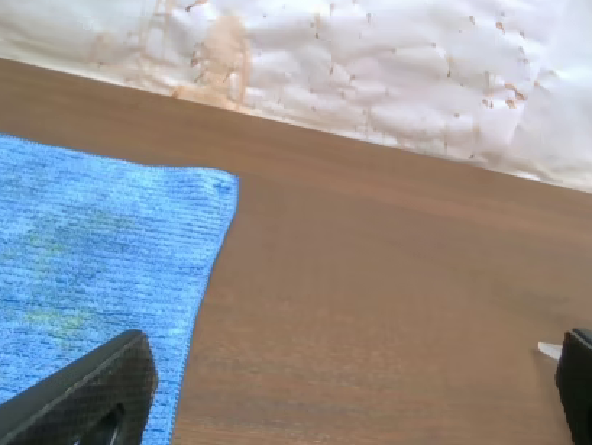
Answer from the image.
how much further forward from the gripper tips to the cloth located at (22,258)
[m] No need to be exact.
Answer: Around 0.17m
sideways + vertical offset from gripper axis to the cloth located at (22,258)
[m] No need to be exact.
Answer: 0.22m left, then 0.11m down
